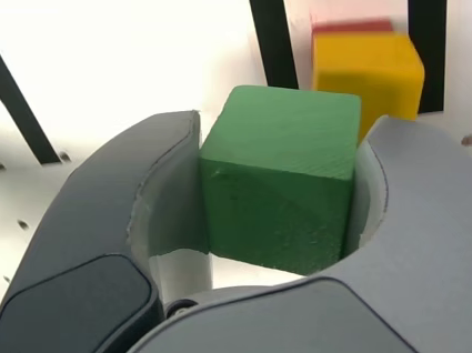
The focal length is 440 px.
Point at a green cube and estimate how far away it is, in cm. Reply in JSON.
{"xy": [277, 154], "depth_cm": 10.5}
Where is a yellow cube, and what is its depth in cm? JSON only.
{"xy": [391, 82], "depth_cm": 16.4}
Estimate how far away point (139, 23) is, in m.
0.257
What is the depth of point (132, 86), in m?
0.284
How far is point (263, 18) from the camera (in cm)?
24.1
